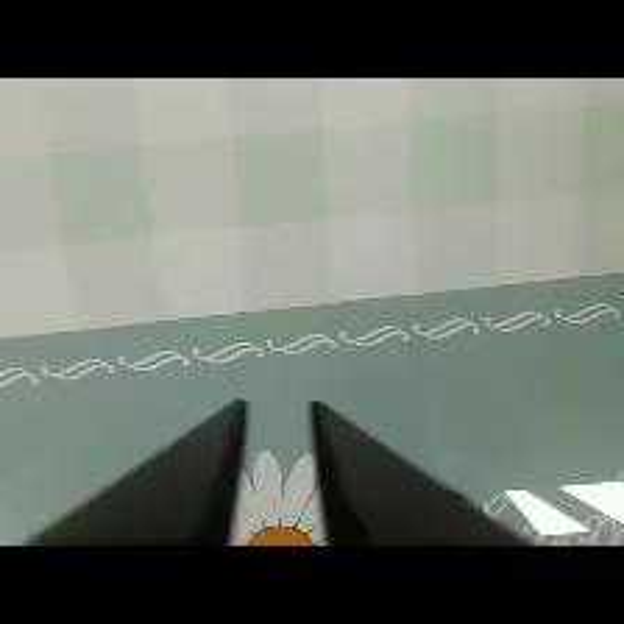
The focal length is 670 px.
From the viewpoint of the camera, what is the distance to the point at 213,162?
29.3 cm

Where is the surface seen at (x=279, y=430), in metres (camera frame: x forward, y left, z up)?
(0.330, 0.005, -0.053)

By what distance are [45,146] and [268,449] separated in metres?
0.174

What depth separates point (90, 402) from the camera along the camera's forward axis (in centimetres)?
31.8

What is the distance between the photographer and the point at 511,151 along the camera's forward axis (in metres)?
0.304

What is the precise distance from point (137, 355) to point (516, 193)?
0.629 ft

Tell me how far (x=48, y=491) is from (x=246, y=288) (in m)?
0.141

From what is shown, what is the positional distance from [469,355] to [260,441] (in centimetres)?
11.1

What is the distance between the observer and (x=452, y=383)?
0.333 meters

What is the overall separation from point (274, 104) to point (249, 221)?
0.052 metres

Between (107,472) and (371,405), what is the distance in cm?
13.4

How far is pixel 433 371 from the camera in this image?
1.083ft

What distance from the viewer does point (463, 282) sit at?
1.048 ft

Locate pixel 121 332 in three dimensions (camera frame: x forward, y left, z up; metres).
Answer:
(0.311, 0.079, -0.005)

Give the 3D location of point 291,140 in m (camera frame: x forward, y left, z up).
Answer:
(0.294, 0.000, 0.080)

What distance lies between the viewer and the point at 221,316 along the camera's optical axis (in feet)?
1.026

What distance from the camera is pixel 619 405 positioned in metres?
0.344

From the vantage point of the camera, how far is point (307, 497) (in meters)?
0.341
